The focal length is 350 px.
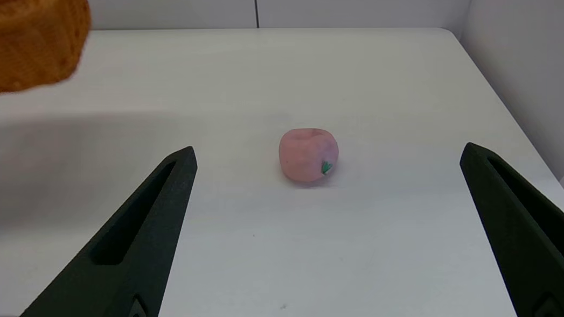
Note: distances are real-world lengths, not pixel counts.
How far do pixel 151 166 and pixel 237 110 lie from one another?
14.3 centimetres

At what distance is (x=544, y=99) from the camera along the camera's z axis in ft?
1.414

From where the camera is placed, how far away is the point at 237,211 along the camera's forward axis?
0.366 m

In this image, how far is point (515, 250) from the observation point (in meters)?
0.086

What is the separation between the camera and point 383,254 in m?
0.318

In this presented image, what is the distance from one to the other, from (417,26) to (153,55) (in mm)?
496

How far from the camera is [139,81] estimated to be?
1.871 feet

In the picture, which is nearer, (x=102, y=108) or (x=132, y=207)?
(x=132, y=207)

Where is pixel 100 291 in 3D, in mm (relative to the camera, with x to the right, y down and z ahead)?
(-36, 26, 69)

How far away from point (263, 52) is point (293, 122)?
0.695 ft

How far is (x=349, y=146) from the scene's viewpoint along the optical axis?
1.406ft

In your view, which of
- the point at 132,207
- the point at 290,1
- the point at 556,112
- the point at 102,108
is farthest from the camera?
the point at 290,1

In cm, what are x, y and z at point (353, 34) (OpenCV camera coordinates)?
(13.5, -23.3, 65.6)

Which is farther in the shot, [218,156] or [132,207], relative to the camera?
[218,156]

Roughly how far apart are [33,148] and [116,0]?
356 mm

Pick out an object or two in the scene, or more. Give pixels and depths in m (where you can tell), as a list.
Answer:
- basket (14, 38)
- peach (308, 154): 0.360 m

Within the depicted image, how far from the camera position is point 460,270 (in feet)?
0.987

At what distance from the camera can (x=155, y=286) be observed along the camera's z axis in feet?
0.285
